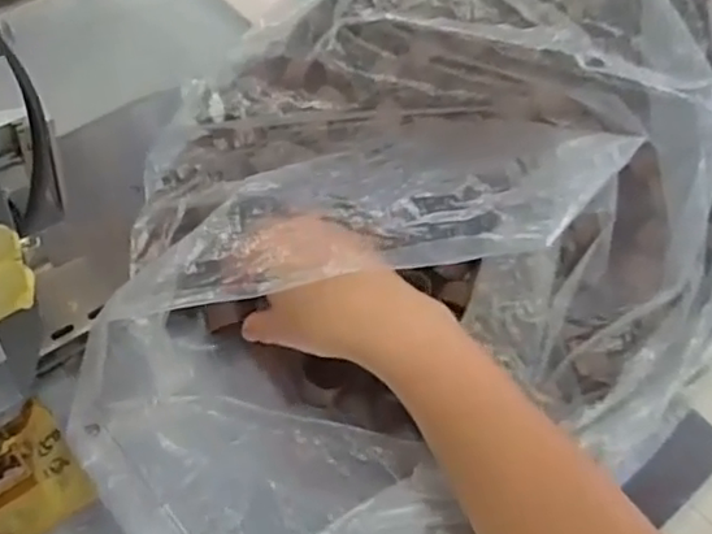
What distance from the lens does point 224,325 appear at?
17.52 inches

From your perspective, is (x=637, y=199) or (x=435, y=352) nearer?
(x=435, y=352)

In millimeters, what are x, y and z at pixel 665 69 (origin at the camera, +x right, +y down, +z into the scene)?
(157, -101, 426)

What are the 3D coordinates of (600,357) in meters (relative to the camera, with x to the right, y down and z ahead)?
(0.135, 0.052, 0.448)

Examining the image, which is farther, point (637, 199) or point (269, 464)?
point (637, 199)

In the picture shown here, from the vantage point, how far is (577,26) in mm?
456

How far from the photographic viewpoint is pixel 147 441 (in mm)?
405

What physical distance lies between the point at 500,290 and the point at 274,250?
6.42 inches

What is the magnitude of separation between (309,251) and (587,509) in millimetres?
171

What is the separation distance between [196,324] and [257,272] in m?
0.125

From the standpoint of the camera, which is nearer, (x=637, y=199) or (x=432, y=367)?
(x=432, y=367)

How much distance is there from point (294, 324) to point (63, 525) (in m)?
0.161

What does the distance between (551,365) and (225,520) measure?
202 mm

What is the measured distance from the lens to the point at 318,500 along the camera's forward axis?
1.328 ft

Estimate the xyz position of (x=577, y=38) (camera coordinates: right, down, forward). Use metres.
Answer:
(0.120, -0.126, 0.450)

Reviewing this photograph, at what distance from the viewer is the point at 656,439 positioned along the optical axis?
1.395ft

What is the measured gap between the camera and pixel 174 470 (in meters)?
0.401

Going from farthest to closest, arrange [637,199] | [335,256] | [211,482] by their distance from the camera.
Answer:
[637,199], [211,482], [335,256]

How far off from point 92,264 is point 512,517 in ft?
1.058

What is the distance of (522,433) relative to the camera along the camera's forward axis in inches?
14.22

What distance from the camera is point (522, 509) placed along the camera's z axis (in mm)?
360

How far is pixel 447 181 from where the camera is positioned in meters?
0.412

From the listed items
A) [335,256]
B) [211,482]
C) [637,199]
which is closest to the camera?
[335,256]
